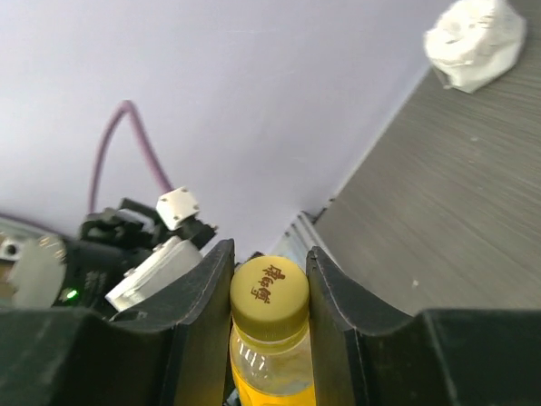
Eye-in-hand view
(1) Work out which of the spot at pixel (x=204, y=263) and the spot at pixel (x=0, y=203) is closer to the camera.
Solution: The spot at pixel (x=204, y=263).
(2) Work out which of the spot at pixel (x=101, y=21) and the spot at pixel (x=310, y=77) is closer to the camera.
Solution: The spot at pixel (x=101, y=21).
(3) Work out which of the spot at pixel (x=20, y=29) and the spot at pixel (x=37, y=222) is closer to the camera.
Solution: The spot at pixel (x=20, y=29).
(4) I want to know how far the spot at pixel (x=179, y=290) is from the camera. I need it in mm.
Solution: Around 91 mm.
